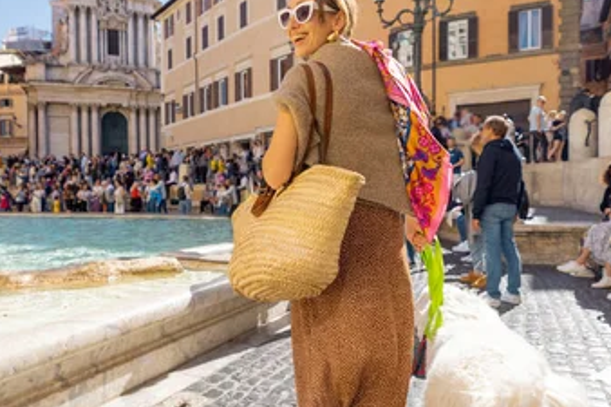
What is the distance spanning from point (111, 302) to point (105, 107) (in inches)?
1801

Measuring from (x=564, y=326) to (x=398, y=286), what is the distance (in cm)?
397

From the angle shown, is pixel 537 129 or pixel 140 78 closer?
pixel 537 129

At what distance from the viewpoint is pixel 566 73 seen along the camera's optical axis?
2139cm

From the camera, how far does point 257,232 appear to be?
1.61 meters

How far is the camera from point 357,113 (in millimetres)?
1704

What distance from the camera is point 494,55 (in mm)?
22581

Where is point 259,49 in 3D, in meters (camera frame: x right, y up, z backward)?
(-2.68, 8.58, -29.86)

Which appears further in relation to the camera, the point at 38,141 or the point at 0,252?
the point at 38,141

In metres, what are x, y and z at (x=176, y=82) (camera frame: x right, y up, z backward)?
(-9.91, 9.18, -39.82)

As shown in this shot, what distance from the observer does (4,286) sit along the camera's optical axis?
15.8 feet

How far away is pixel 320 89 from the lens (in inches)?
65.1

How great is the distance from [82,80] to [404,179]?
47.7 m

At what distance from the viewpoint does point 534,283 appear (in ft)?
23.3

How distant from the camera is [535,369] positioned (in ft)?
5.02

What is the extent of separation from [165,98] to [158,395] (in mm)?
40929

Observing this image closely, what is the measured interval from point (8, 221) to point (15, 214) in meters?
3.63

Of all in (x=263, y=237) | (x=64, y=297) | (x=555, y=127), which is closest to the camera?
(x=263, y=237)

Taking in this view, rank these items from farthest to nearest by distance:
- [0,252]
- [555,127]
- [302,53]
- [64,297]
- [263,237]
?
[555,127] > [0,252] > [64,297] > [302,53] > [263,237]

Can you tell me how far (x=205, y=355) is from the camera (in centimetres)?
390

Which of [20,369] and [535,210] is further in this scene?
[535,210]

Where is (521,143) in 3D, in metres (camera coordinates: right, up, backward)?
(6.24, 1.73, -16.30)

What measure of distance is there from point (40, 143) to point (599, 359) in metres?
46.1
